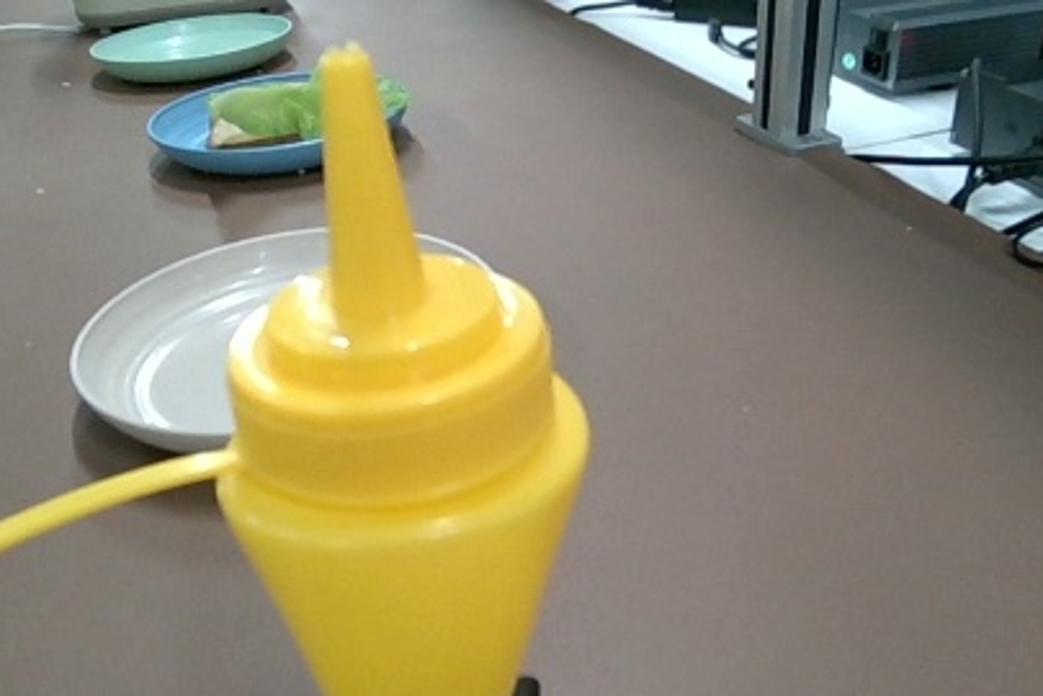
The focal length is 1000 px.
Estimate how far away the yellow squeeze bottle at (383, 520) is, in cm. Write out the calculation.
Physical size ≈ 3.4 cm
Opposite edges: (219, 485), (549, 556)
Apparent size = √((549 − 219)² + (556 − 485)²) = 338 px
Distance from the camera = focal length × physical size ÷ apparent size = 1000 × 3.4 ÷ 338 = 10.1 cm
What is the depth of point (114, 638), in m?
0.33
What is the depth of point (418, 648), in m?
0.10
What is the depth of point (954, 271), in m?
0.53
